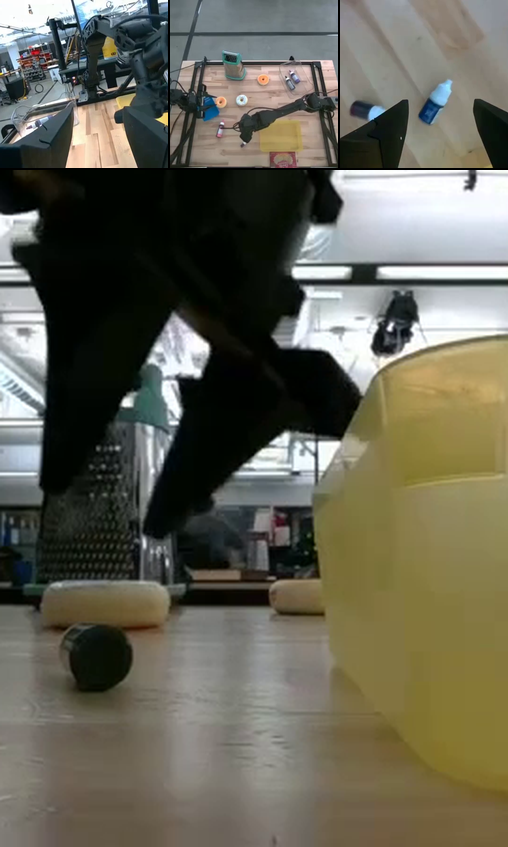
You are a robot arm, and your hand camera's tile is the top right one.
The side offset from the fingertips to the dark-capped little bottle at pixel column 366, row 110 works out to 8.0 cm left.
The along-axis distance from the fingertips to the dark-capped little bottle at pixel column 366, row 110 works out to 5.2 cm.
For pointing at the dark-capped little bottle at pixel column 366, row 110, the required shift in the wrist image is down.
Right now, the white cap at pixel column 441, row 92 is 4.1 cm from the gripper tips.
